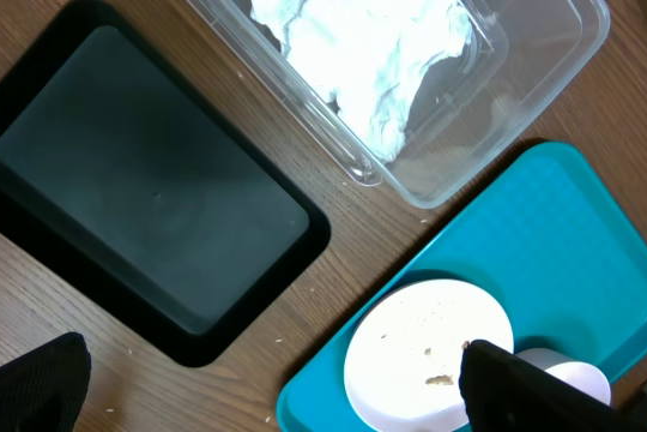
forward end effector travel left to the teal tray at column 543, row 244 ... 29.0 cm.
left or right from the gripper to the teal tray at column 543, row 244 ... Right.
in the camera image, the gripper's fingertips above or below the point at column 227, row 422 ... Above.
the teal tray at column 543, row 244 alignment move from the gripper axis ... Right by 28.5 cm; down by 13.6 cm.
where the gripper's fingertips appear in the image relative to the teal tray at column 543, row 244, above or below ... Below.
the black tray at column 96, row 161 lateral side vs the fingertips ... Left.
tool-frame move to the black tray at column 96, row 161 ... Left by 15.6 cm; down by 3.1 cm; forward by 24.9 cm.
